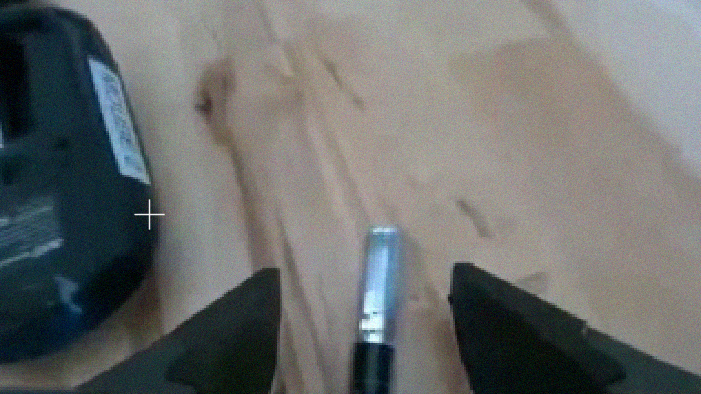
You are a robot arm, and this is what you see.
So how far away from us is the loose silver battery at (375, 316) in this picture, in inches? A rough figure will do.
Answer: roughly 5 inches
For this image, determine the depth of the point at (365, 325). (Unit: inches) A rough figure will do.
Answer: roughly 5 inches
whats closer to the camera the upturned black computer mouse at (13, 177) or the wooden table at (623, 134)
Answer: the upturned black computer mouse
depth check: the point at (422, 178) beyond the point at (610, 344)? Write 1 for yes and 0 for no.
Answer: 1
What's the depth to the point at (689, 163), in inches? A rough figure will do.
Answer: roughly 6 inches
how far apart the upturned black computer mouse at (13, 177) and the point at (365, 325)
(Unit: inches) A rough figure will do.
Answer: roughly 4 inches
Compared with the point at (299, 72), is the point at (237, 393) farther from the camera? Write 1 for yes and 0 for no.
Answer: 0
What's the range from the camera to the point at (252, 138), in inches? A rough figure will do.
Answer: roughly 6 inches
